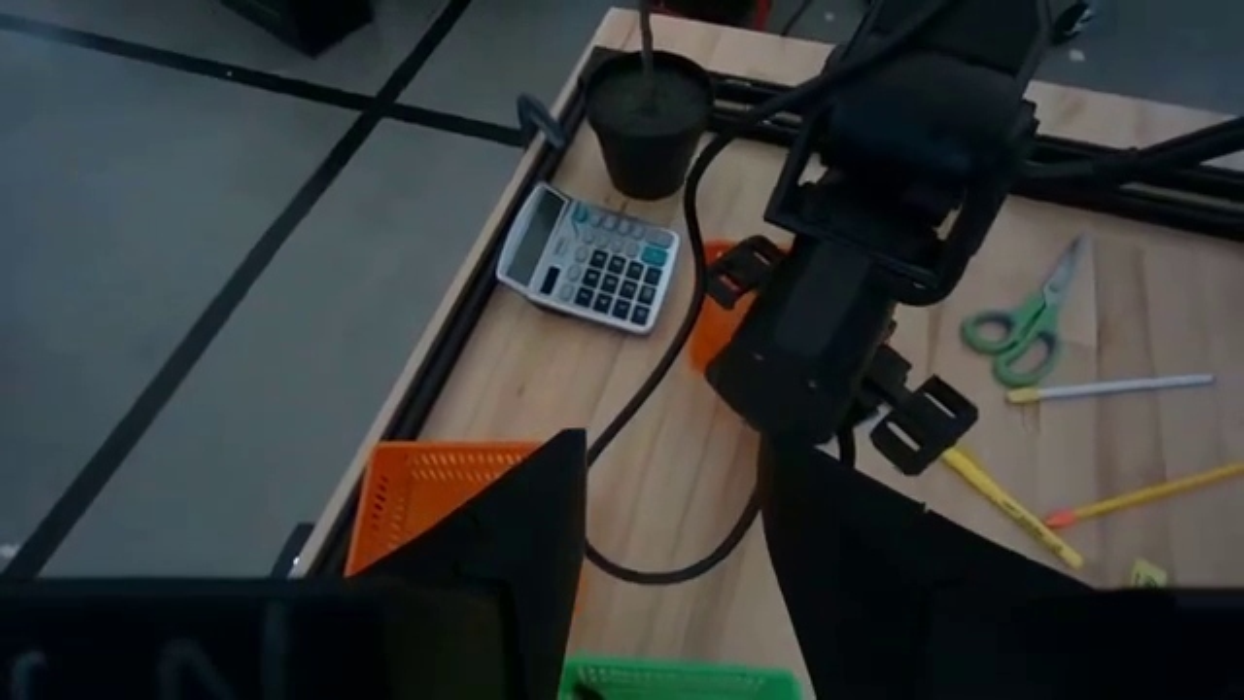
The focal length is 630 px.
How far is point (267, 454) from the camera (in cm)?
134.1
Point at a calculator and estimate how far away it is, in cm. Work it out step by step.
Location: (586, 261)
Endpoints: (510, 231), (665, 290)
Apparent size = √((665 − 510)² + (290 − 231)²) = 166 px
Physical size ≈ 14.7 cm
Depth = focal length × physical size ÷ apparent size = 630 × 14.7 ÷ 166 = 55.8 cm
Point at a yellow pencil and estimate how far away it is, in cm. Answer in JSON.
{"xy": [1060, 518], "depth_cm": 46.6}
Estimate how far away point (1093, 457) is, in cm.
49.4
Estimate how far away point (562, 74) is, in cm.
203.0
